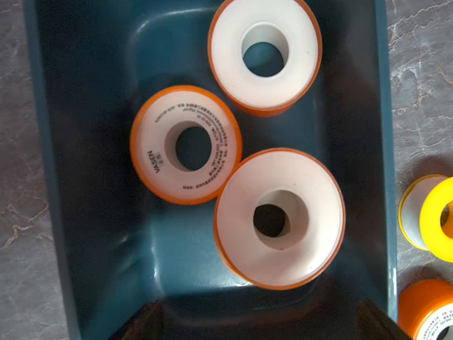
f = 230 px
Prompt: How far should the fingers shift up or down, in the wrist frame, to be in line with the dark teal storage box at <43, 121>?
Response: up: 0.064 metres

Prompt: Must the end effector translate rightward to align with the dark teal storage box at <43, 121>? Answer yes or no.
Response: no

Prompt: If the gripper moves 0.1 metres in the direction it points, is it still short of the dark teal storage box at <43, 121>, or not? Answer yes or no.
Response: no

